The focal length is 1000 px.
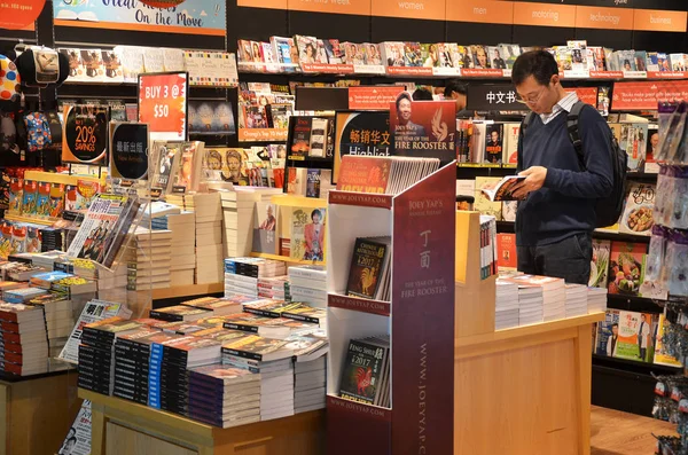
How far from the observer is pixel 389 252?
3416 millimetres

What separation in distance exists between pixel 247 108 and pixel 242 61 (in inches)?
17.7

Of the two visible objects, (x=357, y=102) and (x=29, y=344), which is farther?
(x=357, y=102)

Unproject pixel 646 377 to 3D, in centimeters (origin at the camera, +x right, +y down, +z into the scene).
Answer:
(173, 86, 576)

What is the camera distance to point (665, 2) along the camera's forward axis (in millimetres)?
14141

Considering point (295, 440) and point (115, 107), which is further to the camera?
point (115, 107)

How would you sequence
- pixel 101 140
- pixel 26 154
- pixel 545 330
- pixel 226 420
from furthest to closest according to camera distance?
pixel 26 154
pixel 101 140
pixel 545 330
pixel 226 420

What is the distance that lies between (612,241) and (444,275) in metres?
2.85

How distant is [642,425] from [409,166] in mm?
2849

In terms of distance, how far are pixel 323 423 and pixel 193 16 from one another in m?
5.98

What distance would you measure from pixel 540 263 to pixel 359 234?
1.25 metres

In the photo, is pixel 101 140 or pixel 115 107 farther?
pixel 115 107

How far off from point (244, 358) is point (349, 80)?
751 centimetres

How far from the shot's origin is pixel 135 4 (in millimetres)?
8492

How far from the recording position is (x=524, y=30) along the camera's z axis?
41.3 ft

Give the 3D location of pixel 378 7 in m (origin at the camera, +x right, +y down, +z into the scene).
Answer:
(0.39, -2.44, 11.11)

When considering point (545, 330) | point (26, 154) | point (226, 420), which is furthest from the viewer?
point (26, 154)

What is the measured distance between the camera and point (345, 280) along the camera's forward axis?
3.54 m

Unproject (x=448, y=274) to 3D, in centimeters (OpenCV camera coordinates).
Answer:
(37, 16, 352)

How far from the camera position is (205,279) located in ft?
16.4

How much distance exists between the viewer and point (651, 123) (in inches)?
242

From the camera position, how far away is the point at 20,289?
4516 mm

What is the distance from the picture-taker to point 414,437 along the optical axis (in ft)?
11.2
